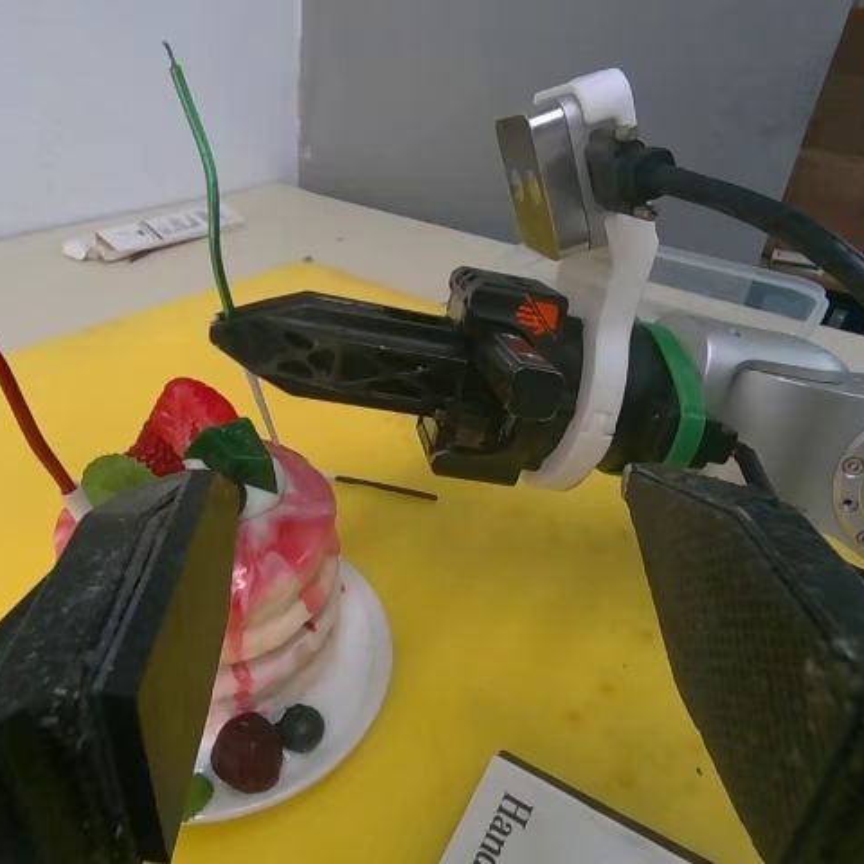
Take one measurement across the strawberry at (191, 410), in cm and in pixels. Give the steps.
Actual size: about 2.3 cm
Endpoints: (162, 438), (213, 390)
Size in the image = sqrt((213 - 162)^2 + (438 - 390)^2) = 70 px
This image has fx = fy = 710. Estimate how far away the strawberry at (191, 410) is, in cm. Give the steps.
Distance from the camera = focal length * actual size / size in the image = 710 * 2.3 / 70 = 23.3 cm
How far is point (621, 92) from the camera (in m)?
0.168
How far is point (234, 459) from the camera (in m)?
0.197
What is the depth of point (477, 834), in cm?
19.4
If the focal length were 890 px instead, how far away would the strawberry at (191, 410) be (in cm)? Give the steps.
Distance from the camera = focal length * actual size / size in the image = 890 * 2.3 / 70 = 29.2 cm
